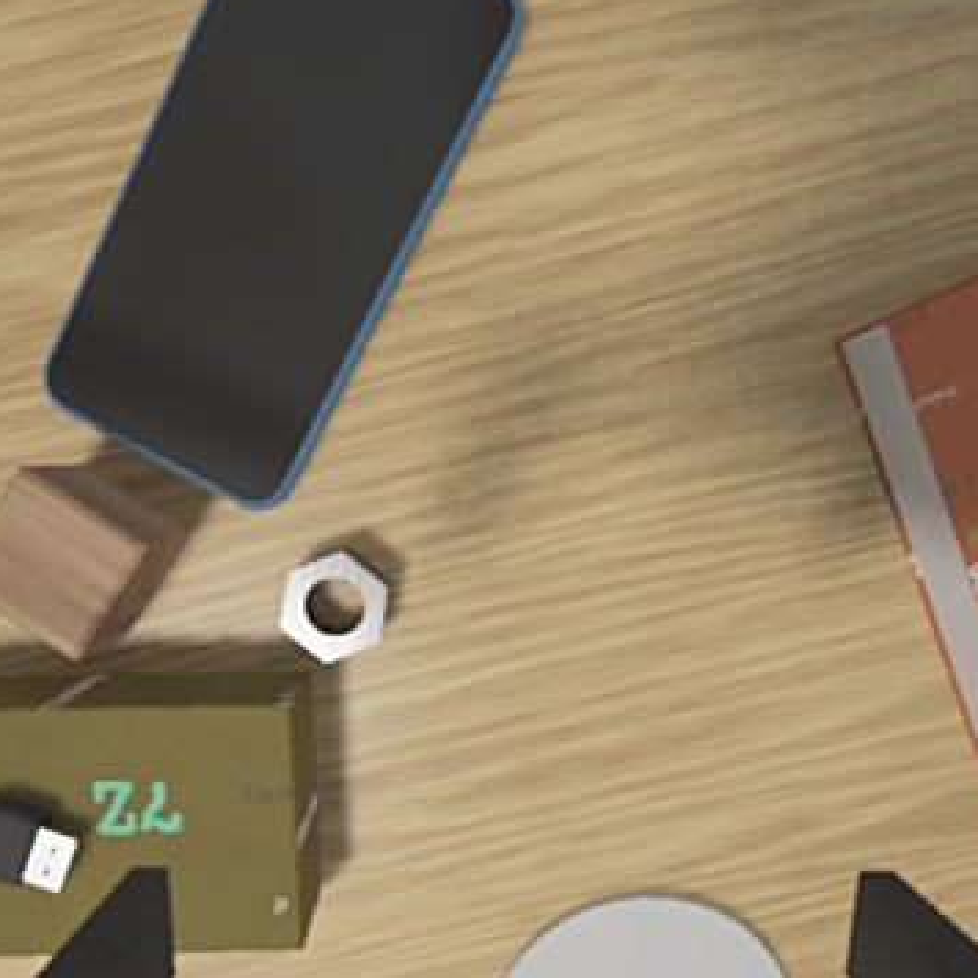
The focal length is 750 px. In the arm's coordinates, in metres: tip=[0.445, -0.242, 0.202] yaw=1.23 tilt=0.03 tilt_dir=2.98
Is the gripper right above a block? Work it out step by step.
Block: at (70, 557)
Going straight down, the gripper lands at: (484, 680)
Gap right in the picture ≈ -0.097 m
Gap up in the picture ≈ 0.038 m
Picture right, in the arm's axes = (cos(yaw), sin(yaw)) = (cos(1.23), sin(1.23)) = (0.334, 0.942)
Picture up, in the arm's axes = (-sin(yaw), cos(yaw)) = (-0.942, 0.334)
Move = gap right × picture right + gap up × picture up = -0.097 × (0.334, 0.942) + 0.038 × (-0.942, 0.334) = (-0.068, -0.079) m
Target = tip + move = (0.445, -0.242) + (-0.068, -0.079) = (0.377, -0.321) m
Length of the move = √((-0.068)² + (-0.079)²) = 0.104 m
Lined up (within 0.02 m)? 0.104 ≥ 0.02, so no
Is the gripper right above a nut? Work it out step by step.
Nut: at (315, 623)
Going straight down, the gripper lands at: (484, 680)
Gap right in the picture ≈ -0.046 m
Gap up in the picture ≈ 0.018 m
Picture right, in the arm's axes = (cos(yaw), sin(yaw)) = (cos(1.23), sin(1.23)) = (0.334, 0.942)
Picture up, in the arm's axes = (-sin(yaw), cos(yaw)) = (-0.942, 0.334)
Move = gap right × picture right + gap up × picture up = -0.046 × (0.334, 0.942) + 0.018 × (-0.942, 0.334) = (-0.032, -0.037) m
Target = tip + move = (0.445, -0.242) + (-0.032, -0.037) = (0.413, -0.279) m
Length of the move = √((-0.032)² + (-0.037)²) = 0.049 m
Lined up (within 0.02 m)? 0.049 ≥ 0.02, so no
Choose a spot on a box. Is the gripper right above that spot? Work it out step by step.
Box: at (106, 783)
Going straight down, the gripper lands at: (484, 680)
Gap right in the picture ≈ -0.095 m
Gap up in the picture ≈ -0.020 m
Picture right, in the arm's axes = (cos(yaw), sin(yaw)) = (cos(1.23), sin(1.23)) = (0.334, 0.942)
Picture up, in the arm's axes = (-sin(yaw), cos(yaw)) = (-0.942, 0.334)
Move = gap right × picture right + gap up × picture up = -0.095 × (0.334, 0.942) + (-0.020) × (-0.942, 0.334) = (-0.013, -0.096) m
Target = tip + move = (0.445, -0.242) + (-0.013, -0.096) = (0.432, -0.338) m
Length of the move = √((-0.013)² + (-0.096)²) = 0.097 m
Lined up (within 0.02 m)? 0.097 ≥ 0.02, so no
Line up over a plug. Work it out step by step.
Plug: at (15, 844)
Going straight down, the gripper lands at: (484, 680)
Gap right in the picture ≈ -0.113 m
Gap up in the picture ≈ -0.032 m
Picture right, in the arm's axes = (cos(yaw), sin(yaw)) = (cos(1.23), sin(1.23)) = (0.334, 0.942)
Picture up, in the arm's axes = (-sin(yaw), cos(yaw)) = (-0.942, 0.334)
Move = gap right × picture right + gap up × picture up = -0.113 × (0.334, 0.942) + (-0.032) × (-0.942, 0.334) = (-0.008, -0.117) m
Target = tip + move = (0.445, -0.242) + (-0.008, -0.117) = (0.437, -0.359) m
Length of the move = √((-0.008)² + (-0.117)²) = 0.117 m
Lined up before moving (within 0.02 m)? 0.117 ≥ 0.02, so no
